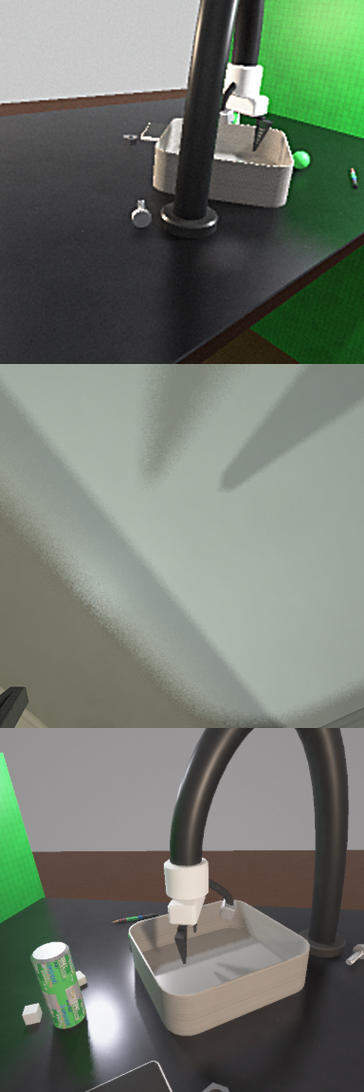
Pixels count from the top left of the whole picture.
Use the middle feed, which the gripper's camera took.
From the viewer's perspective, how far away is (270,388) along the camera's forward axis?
0.340 ft

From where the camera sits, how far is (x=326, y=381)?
10.3cm

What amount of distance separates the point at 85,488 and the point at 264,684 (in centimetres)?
11.9

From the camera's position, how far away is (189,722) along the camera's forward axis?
157 millimetres

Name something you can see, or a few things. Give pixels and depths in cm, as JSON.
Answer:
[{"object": "bin", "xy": [178, 544], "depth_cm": 12.3}]

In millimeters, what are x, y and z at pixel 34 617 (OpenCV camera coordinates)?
(-64, 31, 134)

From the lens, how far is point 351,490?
4.57 inches

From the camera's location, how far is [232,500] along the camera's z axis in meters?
0.117

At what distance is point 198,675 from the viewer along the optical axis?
0.479ft

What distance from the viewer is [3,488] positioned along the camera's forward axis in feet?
0.374

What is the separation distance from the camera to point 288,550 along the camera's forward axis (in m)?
0.124

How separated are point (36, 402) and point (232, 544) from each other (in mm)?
86

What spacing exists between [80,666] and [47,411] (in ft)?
0.357

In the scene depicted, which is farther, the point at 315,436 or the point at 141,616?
the point at 141,616

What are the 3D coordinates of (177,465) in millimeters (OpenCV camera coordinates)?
(-2, -29, 112)

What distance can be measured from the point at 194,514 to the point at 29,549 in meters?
0.067
